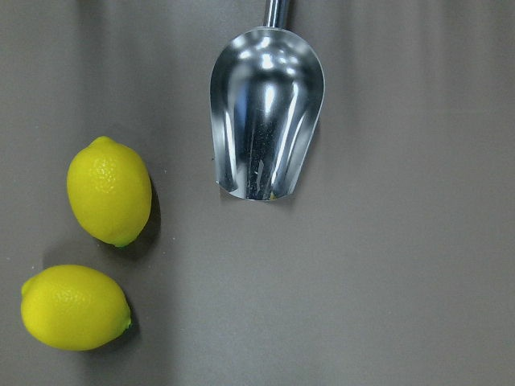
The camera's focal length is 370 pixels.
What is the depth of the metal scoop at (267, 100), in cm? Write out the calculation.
Physical span ≈ 9.6 cm
Endpoints: (211, 100), (322, 100)
Span in pixels = 322 − 211 = 111 px
Depth = focal length × physical span ÷ span in pixels = 370 × 9.6 ÷ 111 = 32.0 cm
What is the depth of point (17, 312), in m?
0.355
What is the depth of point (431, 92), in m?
0.360
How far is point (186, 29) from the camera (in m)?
0.351
